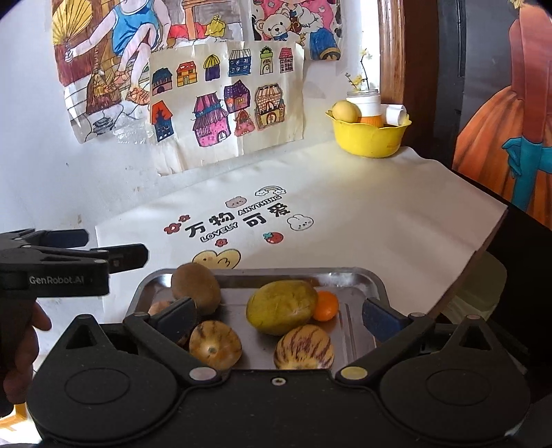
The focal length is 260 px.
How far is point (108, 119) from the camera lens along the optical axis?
371 millimetres

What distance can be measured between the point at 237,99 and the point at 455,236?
0.49m

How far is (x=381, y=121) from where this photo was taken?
53.7 centimetres

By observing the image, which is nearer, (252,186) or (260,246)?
(260,246)

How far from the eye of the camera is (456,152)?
0.67 m

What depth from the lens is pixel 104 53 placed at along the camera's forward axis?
28.8cm

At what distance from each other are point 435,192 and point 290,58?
43.7 cm

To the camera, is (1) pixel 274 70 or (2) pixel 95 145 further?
(1) pixel 274 70

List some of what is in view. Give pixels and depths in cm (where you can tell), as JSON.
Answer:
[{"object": "yellow bowl", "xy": [373, 138], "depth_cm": 51.8}, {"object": "tabletop", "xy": [462, 286]}, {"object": "brown kiwi", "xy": [196, 288], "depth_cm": 26.1}, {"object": "yellow fruit", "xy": [343, 111], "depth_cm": 50.7}, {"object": "orange skirt", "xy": [497, 114]}, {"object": "small orange", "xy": [325, 306], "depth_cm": 25.5}]

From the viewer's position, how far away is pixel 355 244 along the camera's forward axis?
36.4 cm

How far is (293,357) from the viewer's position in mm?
196

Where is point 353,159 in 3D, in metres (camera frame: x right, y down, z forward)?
(0.179, -0.188, 0.581)

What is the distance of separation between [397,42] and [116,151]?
2.308 ft

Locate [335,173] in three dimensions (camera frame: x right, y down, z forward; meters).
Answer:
(0.121, -0.138, 0.531)

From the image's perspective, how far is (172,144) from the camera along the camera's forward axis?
1.542 feet

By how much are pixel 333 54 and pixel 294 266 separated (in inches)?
22.24

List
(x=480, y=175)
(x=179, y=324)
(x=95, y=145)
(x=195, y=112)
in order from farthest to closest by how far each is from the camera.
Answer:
(x=480, y=175), (x=195, y=112), (x=95, y=145), (x=179, y=324)

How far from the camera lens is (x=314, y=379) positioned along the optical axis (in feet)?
0.18
